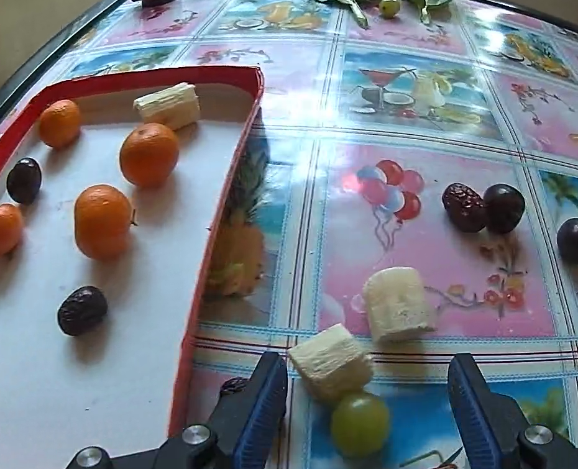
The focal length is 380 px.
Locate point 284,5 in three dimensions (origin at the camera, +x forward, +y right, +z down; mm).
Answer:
(398, -18, -271)

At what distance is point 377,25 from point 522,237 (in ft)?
0.94

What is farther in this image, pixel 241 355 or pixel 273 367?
pixel 241 355

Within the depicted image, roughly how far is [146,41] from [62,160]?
190mm

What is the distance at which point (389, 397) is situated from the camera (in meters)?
0.15

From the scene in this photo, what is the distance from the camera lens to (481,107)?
26.8cm

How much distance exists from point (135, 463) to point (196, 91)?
241mm

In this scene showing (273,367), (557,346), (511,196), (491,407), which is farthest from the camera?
(511,196)

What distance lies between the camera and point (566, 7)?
889 mm

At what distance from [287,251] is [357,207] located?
47 millimetres

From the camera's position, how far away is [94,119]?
266 millimetres

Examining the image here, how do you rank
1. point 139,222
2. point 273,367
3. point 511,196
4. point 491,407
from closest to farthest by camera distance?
1. point 491,407
2. point 273,367
3. point 511,196
4. point 139,222

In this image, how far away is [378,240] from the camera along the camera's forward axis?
0.633 ft

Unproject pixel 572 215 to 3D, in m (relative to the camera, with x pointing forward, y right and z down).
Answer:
(0.201, 0.183, -0.016)

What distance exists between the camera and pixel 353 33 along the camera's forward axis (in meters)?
0.34

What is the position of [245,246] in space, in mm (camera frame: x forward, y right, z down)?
(195, -22, 6)

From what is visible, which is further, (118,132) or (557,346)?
(118,132)

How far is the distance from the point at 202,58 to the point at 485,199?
26.9cm

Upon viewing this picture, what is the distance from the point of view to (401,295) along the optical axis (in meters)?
0.15

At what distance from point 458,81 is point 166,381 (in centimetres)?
31.3

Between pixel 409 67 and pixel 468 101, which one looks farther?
pixel 409 67

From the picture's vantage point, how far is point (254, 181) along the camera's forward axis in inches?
8.70

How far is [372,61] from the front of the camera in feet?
1.01
